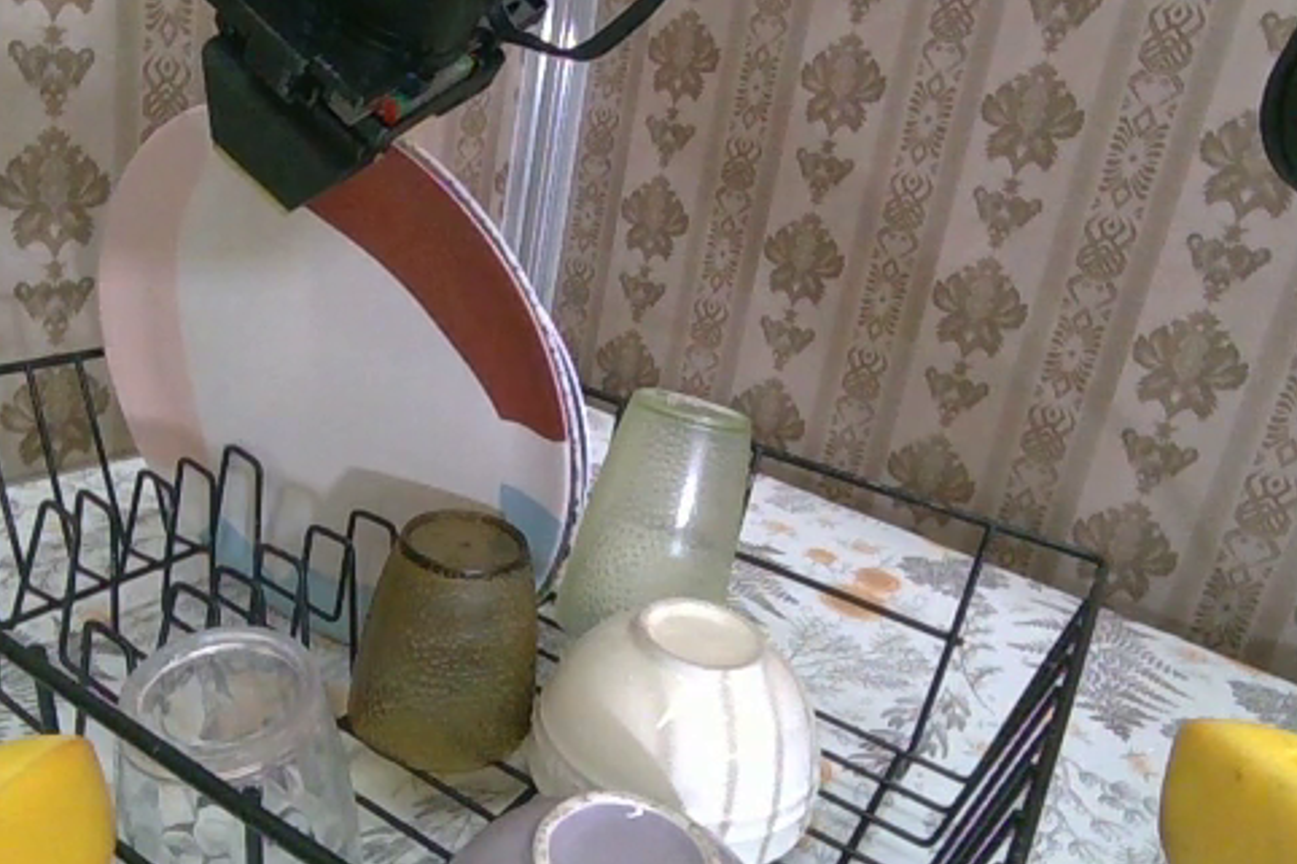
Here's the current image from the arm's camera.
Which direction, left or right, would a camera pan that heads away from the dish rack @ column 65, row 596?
Right

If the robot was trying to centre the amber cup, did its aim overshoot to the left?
No

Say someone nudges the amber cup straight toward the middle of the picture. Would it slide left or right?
Right

